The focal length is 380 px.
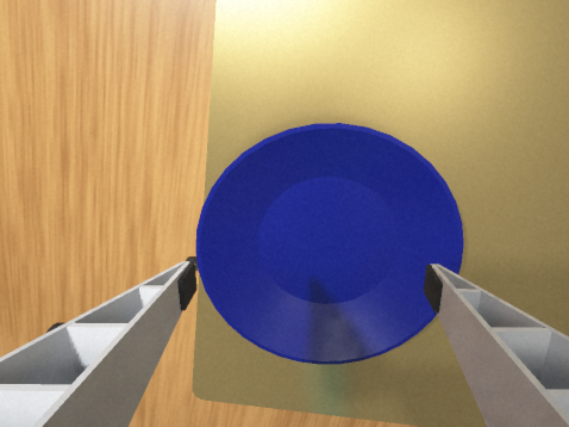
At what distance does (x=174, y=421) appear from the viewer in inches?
13.71

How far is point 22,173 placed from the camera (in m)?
0.27

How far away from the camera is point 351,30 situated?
0.22 m

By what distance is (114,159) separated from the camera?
26.3 centimetres

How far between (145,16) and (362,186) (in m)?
0.17

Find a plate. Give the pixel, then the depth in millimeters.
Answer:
(326, 242), 267 millimeters

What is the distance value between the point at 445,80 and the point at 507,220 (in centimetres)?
10.9

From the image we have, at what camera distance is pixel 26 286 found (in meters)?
0.31

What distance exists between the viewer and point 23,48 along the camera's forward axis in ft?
0.79

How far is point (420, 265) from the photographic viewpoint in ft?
0.85

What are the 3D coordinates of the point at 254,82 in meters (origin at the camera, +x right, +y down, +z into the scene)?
(-0.018, -0.082, 0.236)

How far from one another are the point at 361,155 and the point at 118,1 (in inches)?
6.74

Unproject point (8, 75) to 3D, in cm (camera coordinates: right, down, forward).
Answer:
(-17.2, -8.7, 24.9)

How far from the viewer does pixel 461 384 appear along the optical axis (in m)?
0.31

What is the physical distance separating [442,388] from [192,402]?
215 millimetres
